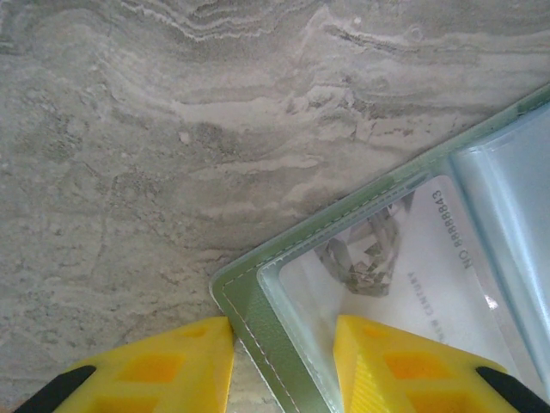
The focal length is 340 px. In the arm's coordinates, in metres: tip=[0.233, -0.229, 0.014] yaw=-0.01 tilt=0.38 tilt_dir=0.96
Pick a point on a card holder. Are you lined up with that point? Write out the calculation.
Card holder: at (430, 253)
Going straight down, the gripper lands at: (282, 331)
Error right in the image ~ 0.042 m
Error up in the image ~ 0.021 m
Image right, in the arm's axes = (cos(yaw), sin(yaw)) = (cos(-0.01), sin(-0.01)) = (1.000, -0.010)
Image up, in the arm's axes = (-sin(yaw), cos(yaw)) = (0.010, 1.000)
Move = error right * image right + error up * image up = 0.042 * (1.000, -0.010) + 0.021 * (0.010, 1.000) = (0.042, 0.021) m
Goal = tip + move = (0.233, -0.229) + (0.042, 0.021) = (0.275, -0.208) m
Length of the move = sqrt(0.042**2 + 0.021**2) = 0.047 m
Lined up (within 0.02 m)? 0.047 >= 0.02, so no
